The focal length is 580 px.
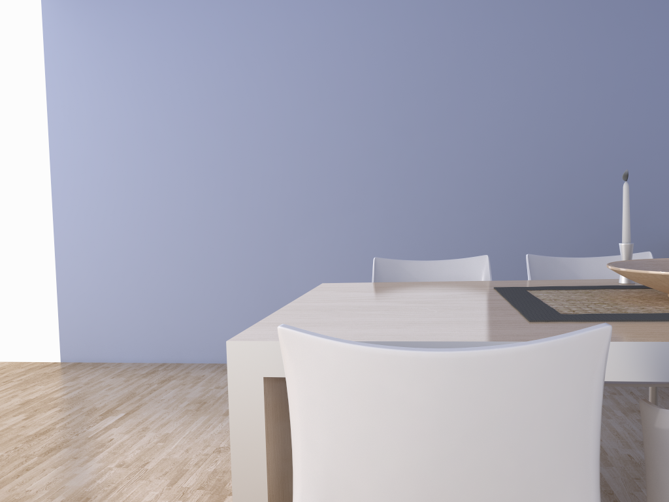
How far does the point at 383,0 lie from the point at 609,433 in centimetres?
277

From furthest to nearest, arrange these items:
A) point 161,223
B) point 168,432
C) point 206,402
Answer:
point 161,223 > point 206,402 > point 168,432

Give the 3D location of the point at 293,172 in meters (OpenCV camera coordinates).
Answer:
(-0.27, -0.52, 3.80)

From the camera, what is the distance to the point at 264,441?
107 cm

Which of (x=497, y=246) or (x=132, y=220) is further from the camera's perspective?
(x=132, y=220)

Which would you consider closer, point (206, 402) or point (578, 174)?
point (206, 402)

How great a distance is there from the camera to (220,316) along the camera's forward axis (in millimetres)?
3928

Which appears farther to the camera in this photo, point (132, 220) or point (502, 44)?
point (132, 220)

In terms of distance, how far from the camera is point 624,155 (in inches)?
137

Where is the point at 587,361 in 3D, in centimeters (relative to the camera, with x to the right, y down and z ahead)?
(32, 14, 73)

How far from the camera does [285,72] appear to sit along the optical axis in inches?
148

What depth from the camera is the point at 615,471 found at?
210 cm

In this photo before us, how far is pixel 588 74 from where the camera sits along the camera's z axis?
3480 millimetres

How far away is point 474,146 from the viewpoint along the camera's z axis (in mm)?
3608

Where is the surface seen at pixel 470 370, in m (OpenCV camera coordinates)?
(0.17, 0.15, 0.71)

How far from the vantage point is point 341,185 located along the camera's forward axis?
3751 mm

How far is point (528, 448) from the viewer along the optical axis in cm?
74

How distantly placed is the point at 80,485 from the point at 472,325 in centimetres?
170

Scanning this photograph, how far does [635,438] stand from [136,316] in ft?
10.2

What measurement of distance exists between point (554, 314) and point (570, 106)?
2.66 m

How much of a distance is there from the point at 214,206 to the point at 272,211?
404 millimetres

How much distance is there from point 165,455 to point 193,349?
5.34 feet

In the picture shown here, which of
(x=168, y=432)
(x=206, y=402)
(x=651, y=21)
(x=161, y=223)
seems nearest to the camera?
(x=168, y=432)
